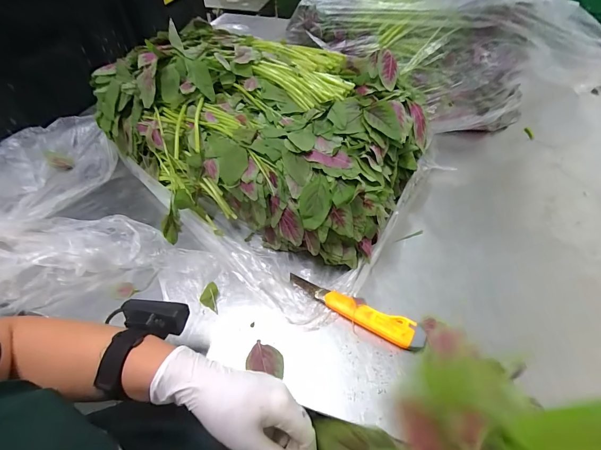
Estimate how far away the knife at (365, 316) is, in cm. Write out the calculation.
Edge pixels: (289, 279), (425, 340)
Actual size parallel to the image plane ≈ 21.3 cm
Size in the image = √((425 − 289)² + (340 − 279)²) = 149 px
Focal length ≈ 320 px
Depth = focal length × actual size ÷ size in the image = 320 × 21.3 ÷ 149 = 45.7 cm
